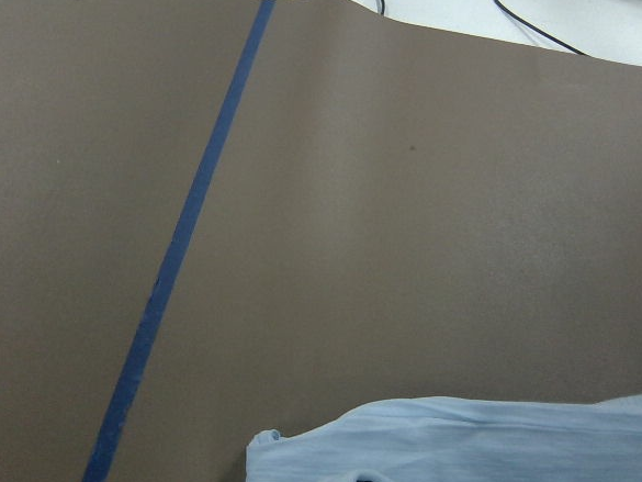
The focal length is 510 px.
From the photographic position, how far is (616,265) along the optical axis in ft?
0.955

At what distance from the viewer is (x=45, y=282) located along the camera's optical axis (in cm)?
26.2

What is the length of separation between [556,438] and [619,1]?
0.555 meters

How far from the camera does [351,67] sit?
1.155 ft

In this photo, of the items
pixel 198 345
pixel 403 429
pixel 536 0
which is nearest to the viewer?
pixel 403 429

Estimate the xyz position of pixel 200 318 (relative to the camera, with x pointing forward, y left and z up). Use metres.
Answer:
(0.258, 0.061, -0.040)

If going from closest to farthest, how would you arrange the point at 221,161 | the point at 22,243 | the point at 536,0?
the point at 22,243, the point at 221,161, the point at 536,0

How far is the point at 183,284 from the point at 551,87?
11.06 inches

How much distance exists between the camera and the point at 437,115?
33.7 centimetres

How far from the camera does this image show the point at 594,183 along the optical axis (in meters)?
0.318

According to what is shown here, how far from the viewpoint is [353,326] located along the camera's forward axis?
10.32 inches

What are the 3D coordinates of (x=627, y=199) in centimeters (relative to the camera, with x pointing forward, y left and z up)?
(31.5, -18.7, 2.6)

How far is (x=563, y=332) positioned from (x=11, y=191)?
1.026 ft

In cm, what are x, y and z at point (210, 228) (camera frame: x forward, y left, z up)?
(28.4, 6.2, 0.7)

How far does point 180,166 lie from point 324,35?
0.146m

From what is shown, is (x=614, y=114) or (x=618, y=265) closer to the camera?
(x=618, y=265)

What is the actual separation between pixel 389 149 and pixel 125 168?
160mm

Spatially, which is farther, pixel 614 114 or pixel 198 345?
pixel 614 114

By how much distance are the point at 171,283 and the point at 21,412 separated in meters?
0.089

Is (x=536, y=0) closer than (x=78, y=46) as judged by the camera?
No

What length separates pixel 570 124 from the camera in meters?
0.341

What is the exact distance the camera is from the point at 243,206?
292mm

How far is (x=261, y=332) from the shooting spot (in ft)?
0.844
